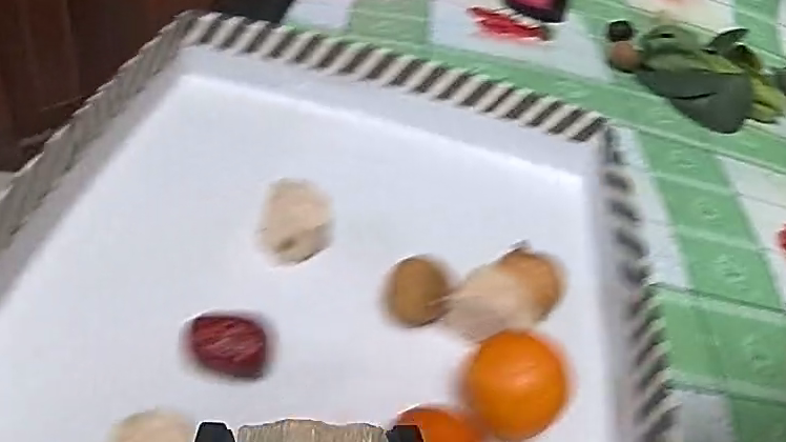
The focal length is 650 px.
Suppose the frame gets spun around a half turn. Would the red date then be to the left or right of the brown round fruit near (416,289)?
right
To move the view from the brown round fruit near (416,289) over to the red date, should the frame pan left or right?
left
